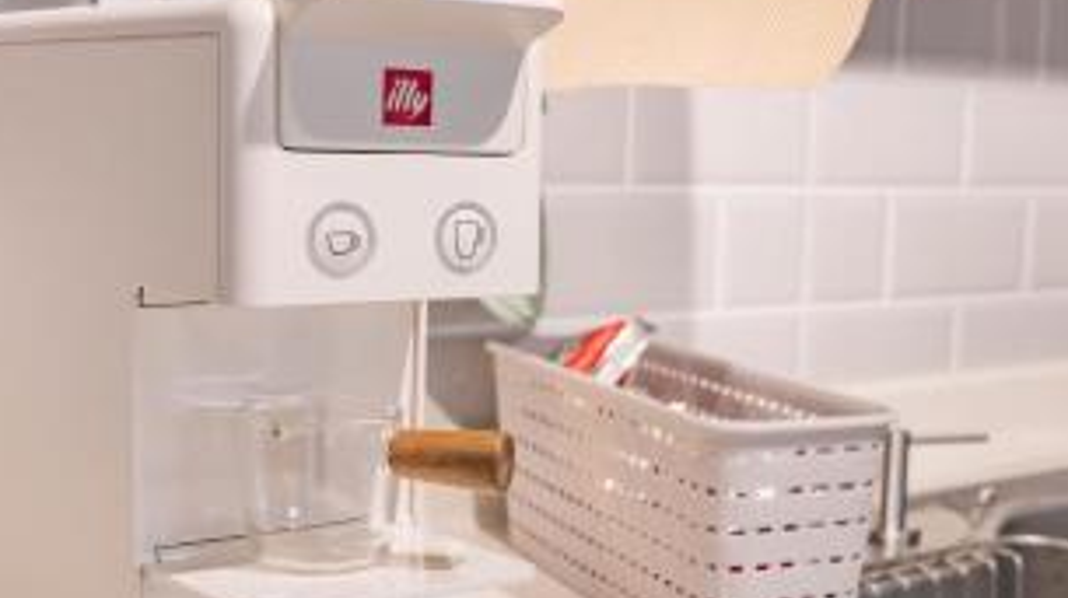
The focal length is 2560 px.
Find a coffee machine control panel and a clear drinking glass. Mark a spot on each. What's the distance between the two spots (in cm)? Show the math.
Coffee machine control panel: pixel (393, 148), depth ≈ 72.6 cm
Clear drinking glass: pixel (320, 480), depth ≈ 78.0 cm
Difference in the image plane ≈ 10.0 cm
Depth difference = 78.0 − 72.6 = 5.4 cm
Distance = √(difference in the image plane² + depth difference²) = √(10.0² + 5.4²) = 11.4 cm
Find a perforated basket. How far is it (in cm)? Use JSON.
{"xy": [698, 501], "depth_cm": 90.5}
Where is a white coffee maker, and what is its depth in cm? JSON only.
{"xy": [236, 407], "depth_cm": 76.5}
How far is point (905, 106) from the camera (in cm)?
131.4
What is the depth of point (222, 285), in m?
0.704
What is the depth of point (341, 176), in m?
0.714
